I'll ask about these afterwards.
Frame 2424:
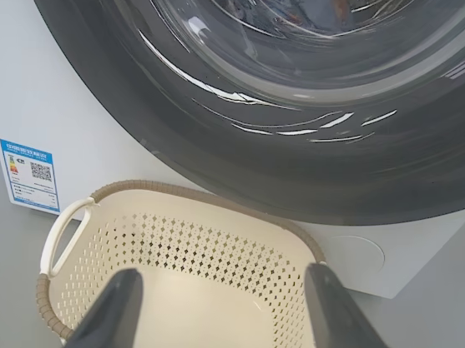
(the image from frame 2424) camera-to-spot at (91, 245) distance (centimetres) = 46.6
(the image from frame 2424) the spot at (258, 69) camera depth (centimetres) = 40.1
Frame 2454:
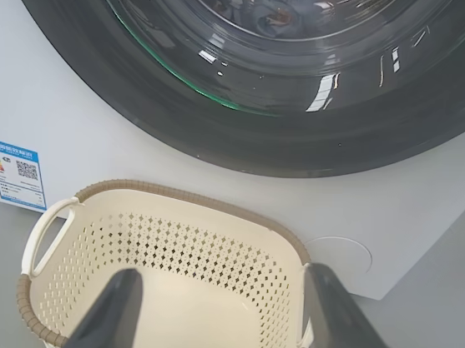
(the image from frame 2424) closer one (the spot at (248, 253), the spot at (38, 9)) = spot at (38, 9)
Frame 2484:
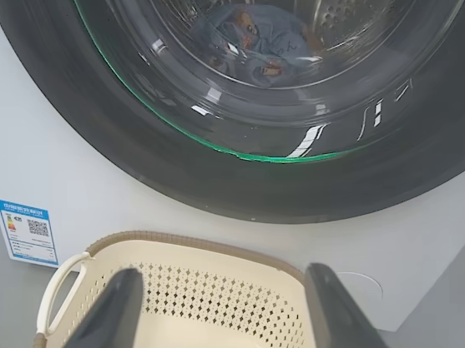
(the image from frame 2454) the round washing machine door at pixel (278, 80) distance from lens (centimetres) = 39.0
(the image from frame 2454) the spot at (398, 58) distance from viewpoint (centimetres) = 35.5
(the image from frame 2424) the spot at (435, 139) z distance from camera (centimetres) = 36.1
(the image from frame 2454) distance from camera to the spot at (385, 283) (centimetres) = 55.9
